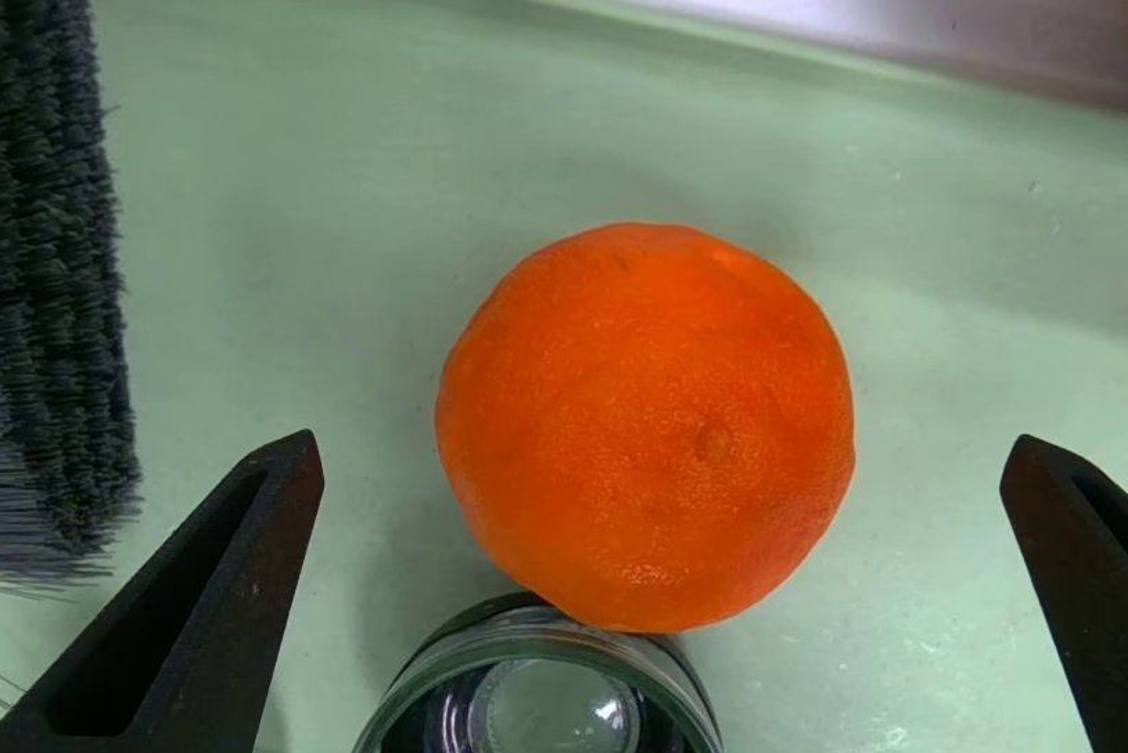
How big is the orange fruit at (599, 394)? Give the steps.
Real size: about 6.7 cm
Endpoints: (474, 314), (820, 536)
Apparent size = sqrt((820 - 474)^2 + (536 - 314)^2) = 411 px
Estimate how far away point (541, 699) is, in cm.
21.8
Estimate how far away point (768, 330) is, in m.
0.136
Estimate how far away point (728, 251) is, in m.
0.143
